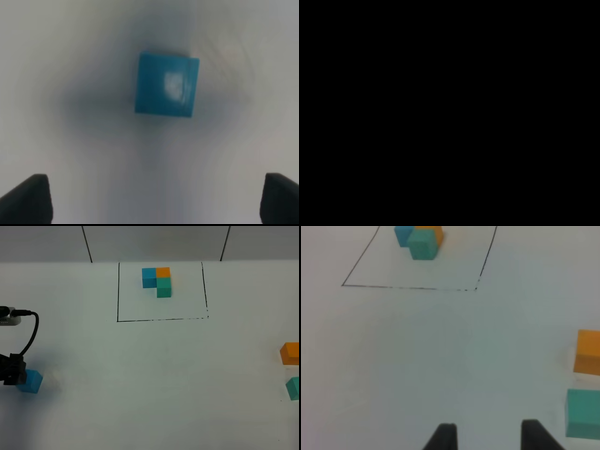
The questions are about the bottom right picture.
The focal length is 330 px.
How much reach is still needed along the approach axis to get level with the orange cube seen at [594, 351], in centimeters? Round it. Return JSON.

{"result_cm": 26}

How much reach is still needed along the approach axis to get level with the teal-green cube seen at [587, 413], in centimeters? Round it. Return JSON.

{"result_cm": 19}

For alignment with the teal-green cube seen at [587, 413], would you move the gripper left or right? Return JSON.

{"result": "right"}

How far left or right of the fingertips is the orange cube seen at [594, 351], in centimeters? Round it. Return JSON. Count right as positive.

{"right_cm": 15}

